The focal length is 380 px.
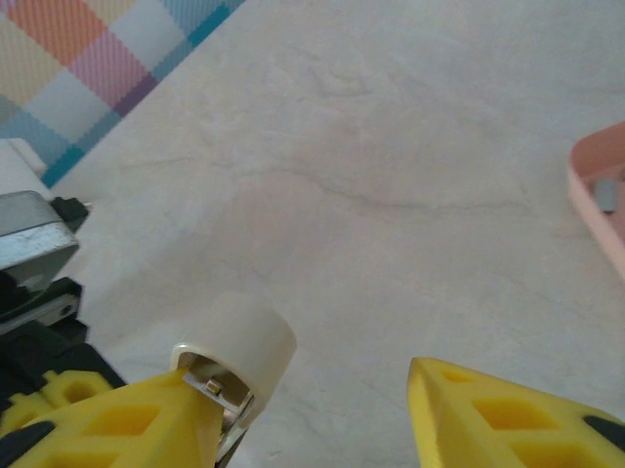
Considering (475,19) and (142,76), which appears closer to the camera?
(475,19)

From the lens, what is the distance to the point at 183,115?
1.717ft

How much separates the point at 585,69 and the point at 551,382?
0.264 metres

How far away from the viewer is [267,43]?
0.522m

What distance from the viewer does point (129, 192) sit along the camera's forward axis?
1.624 feet

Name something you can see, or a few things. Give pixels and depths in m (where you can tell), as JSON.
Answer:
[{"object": "staples", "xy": [607, 194], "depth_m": 0.276}, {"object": "pink tray", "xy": [583, 181]}]

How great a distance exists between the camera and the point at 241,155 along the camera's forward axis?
44.4 cm

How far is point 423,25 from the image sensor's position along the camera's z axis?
42.4 centimetres

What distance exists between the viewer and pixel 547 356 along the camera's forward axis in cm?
24.9

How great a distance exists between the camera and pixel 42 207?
0.387 feet

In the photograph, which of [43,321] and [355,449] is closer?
[43,321]

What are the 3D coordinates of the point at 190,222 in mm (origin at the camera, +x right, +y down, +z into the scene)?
(-131, -14, 428)

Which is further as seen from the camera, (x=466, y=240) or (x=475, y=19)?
(x=475, y=19)

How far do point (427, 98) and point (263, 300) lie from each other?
253 mm

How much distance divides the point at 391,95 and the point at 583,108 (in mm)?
169

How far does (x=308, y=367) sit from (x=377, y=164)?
0.640ft

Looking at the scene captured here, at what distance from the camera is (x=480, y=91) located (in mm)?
357

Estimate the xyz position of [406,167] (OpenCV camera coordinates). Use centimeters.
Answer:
(9.1, -6.3, 35.2)
